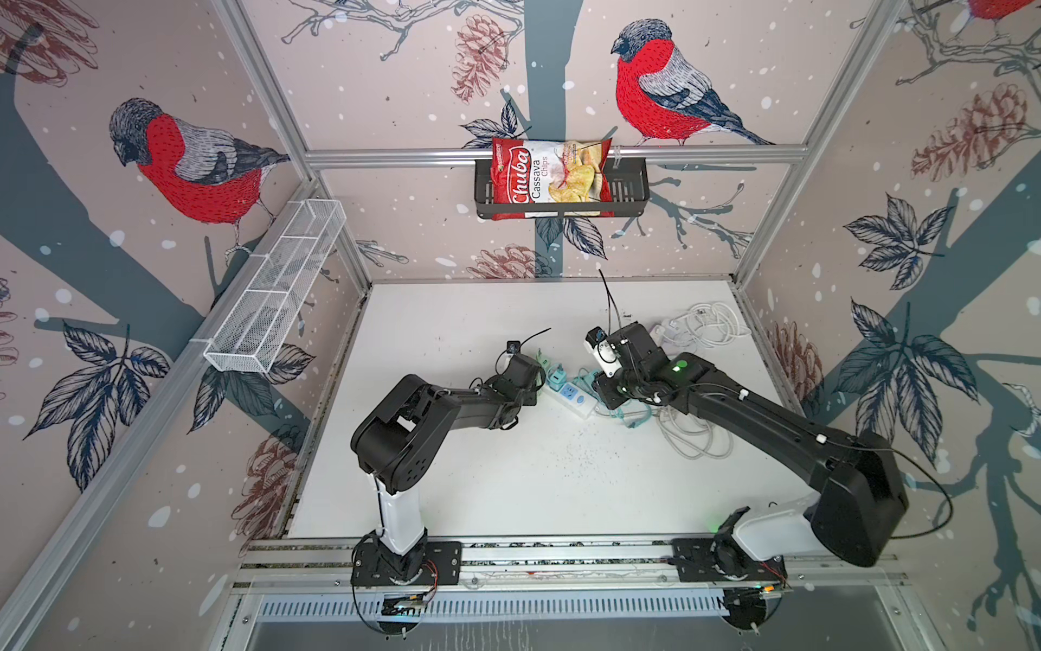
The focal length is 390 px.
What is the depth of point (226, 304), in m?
0.700
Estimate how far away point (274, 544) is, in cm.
78.2
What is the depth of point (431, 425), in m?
0.505
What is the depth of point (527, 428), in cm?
92.8
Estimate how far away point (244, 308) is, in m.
0.720
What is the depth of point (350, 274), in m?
1.227
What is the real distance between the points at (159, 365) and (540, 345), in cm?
78.0
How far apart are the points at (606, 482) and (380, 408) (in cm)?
53.7
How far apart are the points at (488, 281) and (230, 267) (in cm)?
69.2
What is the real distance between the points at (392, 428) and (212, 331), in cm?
39.8
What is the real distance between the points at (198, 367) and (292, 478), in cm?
40.3
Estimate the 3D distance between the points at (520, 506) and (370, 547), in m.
0.301
